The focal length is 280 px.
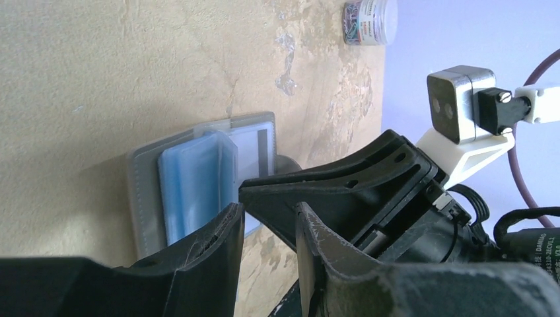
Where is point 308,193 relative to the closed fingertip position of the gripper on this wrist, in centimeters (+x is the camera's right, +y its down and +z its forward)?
(2.4, -0.4, 3.6)

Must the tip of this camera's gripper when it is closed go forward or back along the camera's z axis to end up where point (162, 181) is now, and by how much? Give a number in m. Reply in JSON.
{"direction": "forward", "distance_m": 0.025}

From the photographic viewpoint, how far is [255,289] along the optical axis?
287mm

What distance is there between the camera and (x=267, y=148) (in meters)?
0.263

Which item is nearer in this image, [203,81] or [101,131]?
[101,131]

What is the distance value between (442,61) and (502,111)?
432 mm

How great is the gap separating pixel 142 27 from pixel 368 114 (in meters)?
0.427

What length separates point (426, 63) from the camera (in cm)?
52.9

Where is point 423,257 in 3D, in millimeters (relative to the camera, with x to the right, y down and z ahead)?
(91, 62, 184)

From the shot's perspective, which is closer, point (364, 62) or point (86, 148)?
point (86, 148)

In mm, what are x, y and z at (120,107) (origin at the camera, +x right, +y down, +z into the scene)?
(-87, -28, 149)

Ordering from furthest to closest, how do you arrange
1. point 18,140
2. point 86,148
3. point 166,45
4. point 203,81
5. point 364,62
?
point 364,62 > point 203,81 > point 166,45 > point 86,148 > point 18,140

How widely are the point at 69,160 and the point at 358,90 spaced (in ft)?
1.311

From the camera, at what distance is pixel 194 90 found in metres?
0.188

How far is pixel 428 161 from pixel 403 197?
0.083 feet

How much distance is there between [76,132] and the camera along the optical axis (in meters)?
0.134

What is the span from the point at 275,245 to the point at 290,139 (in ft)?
0.377

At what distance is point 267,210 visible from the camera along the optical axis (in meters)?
0.195

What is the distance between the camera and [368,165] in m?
0.197

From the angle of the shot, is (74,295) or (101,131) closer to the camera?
(74,295)

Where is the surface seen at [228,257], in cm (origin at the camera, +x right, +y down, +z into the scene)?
(-2.0, 3.5, 10.3)

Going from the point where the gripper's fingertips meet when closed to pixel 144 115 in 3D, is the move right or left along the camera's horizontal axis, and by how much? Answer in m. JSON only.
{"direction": "left", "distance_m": 0.072}

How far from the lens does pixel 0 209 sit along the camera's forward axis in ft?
0.379

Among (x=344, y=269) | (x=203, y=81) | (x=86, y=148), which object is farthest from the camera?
(x=203, y=81)

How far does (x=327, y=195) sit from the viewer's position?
18.3 centimetres

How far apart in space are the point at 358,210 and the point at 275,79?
0.469 feet

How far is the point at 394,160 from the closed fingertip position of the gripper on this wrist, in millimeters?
82
